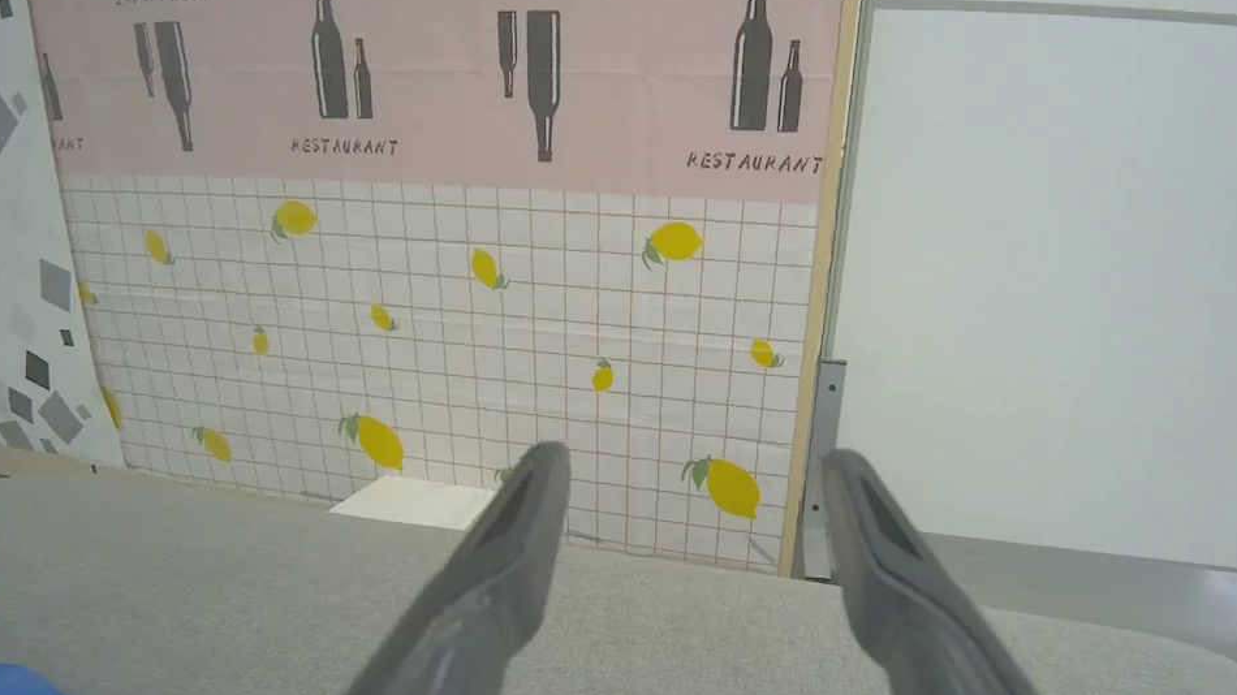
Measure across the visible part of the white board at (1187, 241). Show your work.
Real size ≈ 78.4 cm
Edges: (1160, 557), (1207, 26)
Size in pixels = √((1207 − 1160)² + (557 − 26)²) = 533 px
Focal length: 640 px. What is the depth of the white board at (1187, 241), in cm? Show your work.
Depth = focal length × real size ÷ size in pixels = 640 × 78.4 ÷ 533 = 94.1 cm
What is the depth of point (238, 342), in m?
1.064
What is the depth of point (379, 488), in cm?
104.9
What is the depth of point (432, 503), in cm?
99.9
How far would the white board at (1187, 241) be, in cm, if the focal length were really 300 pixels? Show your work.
Depth = focal length × real size ÷ size in pixels = 300 × 78.4 ÷ 533 = 44.1 cm
